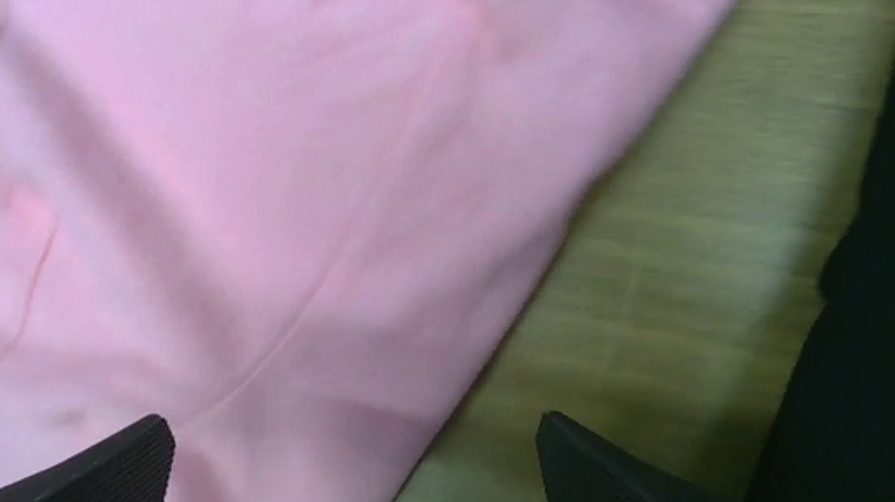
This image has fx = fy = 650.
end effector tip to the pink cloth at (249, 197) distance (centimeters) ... 8.9
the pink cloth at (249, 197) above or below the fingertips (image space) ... above
